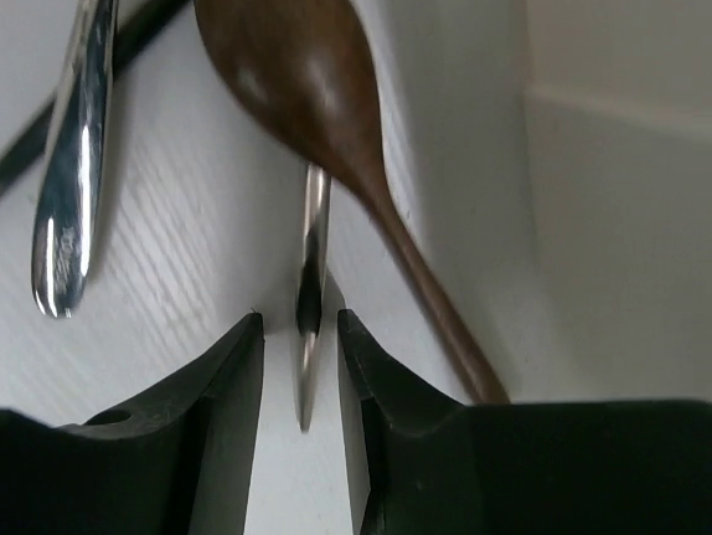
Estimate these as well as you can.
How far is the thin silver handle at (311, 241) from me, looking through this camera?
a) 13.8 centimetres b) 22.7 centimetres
a
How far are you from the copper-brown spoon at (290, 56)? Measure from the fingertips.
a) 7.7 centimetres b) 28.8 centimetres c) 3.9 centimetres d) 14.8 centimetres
a
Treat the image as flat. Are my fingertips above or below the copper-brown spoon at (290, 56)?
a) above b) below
b
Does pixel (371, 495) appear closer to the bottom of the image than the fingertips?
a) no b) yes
b
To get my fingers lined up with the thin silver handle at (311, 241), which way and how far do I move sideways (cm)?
0.4 centimetres right.
